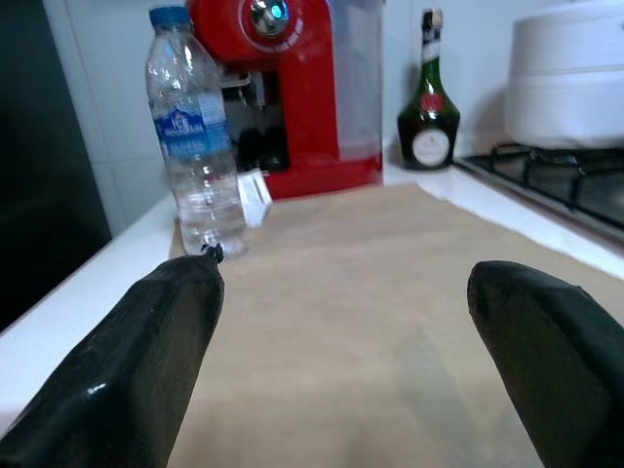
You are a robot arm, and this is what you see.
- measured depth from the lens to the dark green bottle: 0.61 metres
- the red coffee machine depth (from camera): 0.48 metres
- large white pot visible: True
